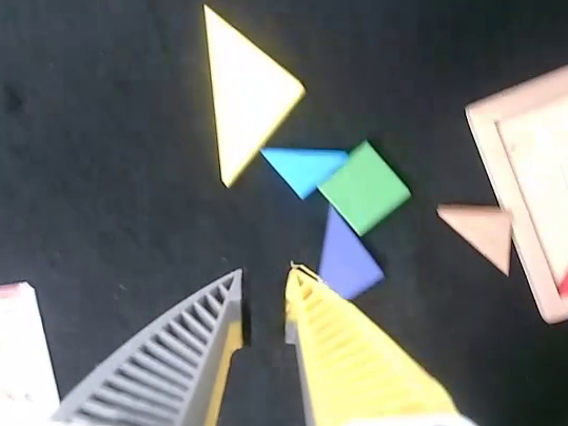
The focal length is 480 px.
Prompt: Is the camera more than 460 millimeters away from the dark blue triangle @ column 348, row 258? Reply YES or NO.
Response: NO

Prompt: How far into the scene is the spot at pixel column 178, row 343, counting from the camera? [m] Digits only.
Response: 0.098

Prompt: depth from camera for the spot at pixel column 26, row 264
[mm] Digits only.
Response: 297

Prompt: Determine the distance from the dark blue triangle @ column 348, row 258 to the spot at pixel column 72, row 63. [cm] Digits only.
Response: 19.3

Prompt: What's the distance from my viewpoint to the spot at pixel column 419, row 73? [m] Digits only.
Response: 0.251

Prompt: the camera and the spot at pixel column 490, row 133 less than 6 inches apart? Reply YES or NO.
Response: NO

